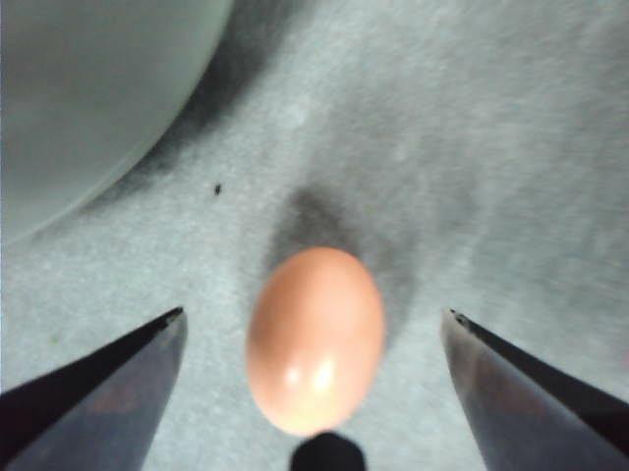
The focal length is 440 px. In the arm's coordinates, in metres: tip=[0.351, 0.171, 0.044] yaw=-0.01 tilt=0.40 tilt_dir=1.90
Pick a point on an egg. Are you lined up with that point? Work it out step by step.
Egg: pixel (314, 339)
Where the gripper would land: (322, 319)
Offset right in the image ~ -0.001 m
Offset up in the image ~ -0.004 m
Image right, in the arm's axes = (cos(yaw), sin(yaw)) = (cos(-0.01), sin(-0.01)) = (1.000, -0.010)
Image up, in the arm's axes = (-sin(yaw), cos(yaw)) = (0.010, 1.000)
Move = offset right * image right + offset up * image up = -0.001 * (1.000, -0.010) + (-0.004) * (0.010, 1.000) = (-0.001, -0.004) m
Target = tip + move = (0.351, 0.171) + (-0.001, -0.004) = (0.350, 0.167) m
Length of the move = sqrt((-0.001)**2 + (-0.004)**2) = 0.004 m
Lined up (within 0.02 m)? 0.004 < 0.02, so yes
